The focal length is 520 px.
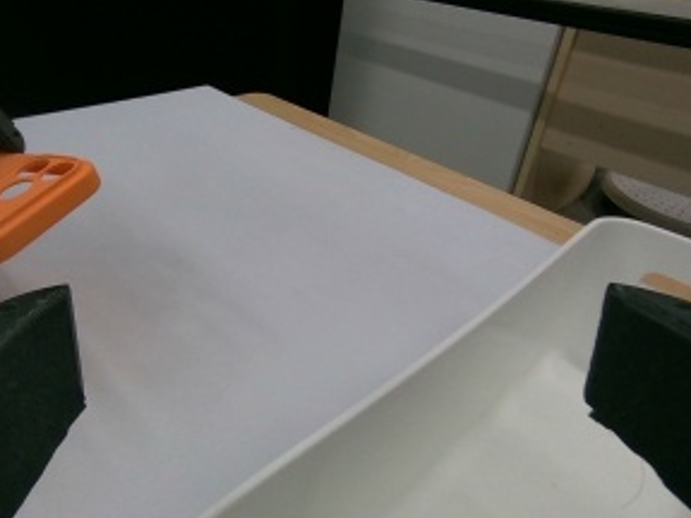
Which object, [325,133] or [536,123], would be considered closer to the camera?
[325,133]

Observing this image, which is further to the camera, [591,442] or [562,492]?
[591,442]

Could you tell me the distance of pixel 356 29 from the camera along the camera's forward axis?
5.825 ft

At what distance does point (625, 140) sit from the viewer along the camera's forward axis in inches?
54.94

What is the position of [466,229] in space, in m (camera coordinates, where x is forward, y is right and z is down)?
(0.456, 0.101, -0.025)

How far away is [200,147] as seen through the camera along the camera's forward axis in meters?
0.549

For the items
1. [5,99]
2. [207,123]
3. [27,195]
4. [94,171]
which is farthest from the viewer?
[5,99]

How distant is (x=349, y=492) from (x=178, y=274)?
0.224 m

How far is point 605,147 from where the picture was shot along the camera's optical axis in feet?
4.698

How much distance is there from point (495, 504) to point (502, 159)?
1489mm

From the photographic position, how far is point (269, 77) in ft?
5.245

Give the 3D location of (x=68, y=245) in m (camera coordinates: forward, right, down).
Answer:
(0.367, -0.206, -0.010)

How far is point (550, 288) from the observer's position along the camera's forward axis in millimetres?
257

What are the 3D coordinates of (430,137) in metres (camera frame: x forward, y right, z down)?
(1.738, 0.269, -0.392)

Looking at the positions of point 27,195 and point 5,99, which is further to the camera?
point 5,99

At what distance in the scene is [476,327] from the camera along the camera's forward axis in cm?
19.6

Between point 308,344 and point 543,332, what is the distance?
0.129 m

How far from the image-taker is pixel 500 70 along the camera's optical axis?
1.519m

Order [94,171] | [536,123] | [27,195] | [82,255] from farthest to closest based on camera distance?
[536,123] > [82,255] > [94,171] > [27,195]

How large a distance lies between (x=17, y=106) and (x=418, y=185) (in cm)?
98.4

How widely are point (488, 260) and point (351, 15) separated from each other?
5.195 ft

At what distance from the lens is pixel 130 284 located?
13.34 inches

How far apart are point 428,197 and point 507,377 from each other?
0.838 feet
